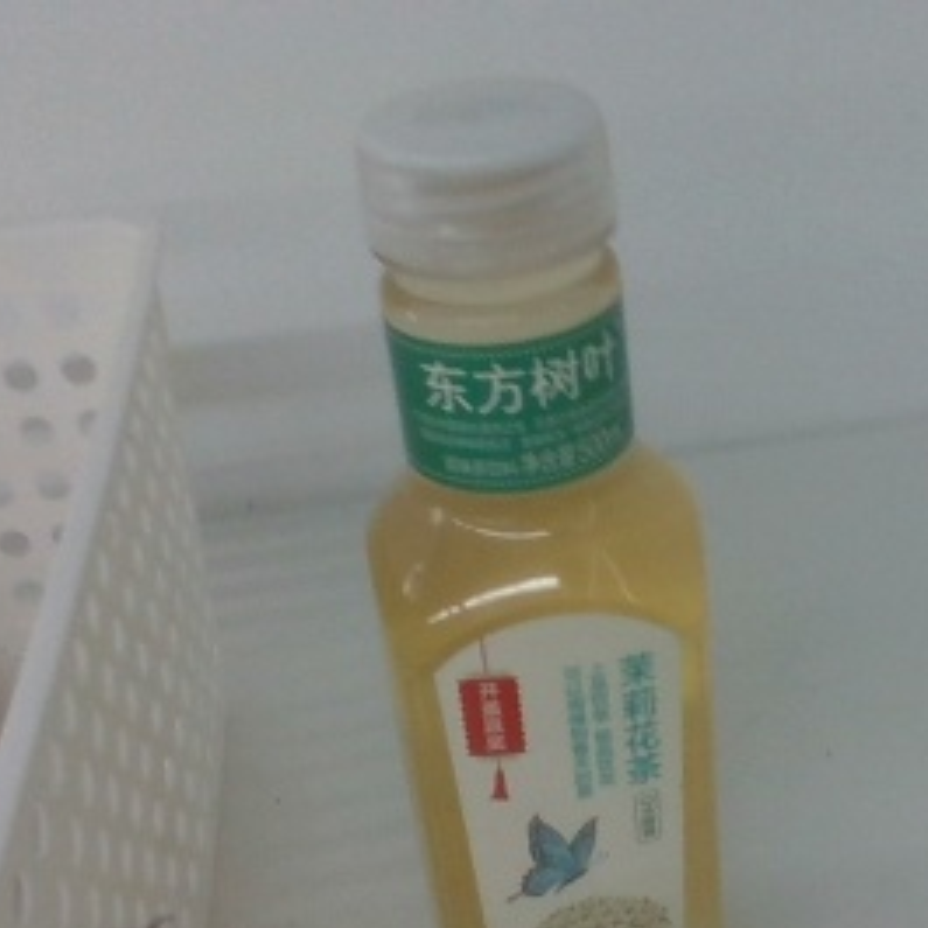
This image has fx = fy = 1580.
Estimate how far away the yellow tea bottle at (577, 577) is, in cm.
27.6
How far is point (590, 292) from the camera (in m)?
0.25
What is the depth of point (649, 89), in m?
0.50
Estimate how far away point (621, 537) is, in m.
0.27
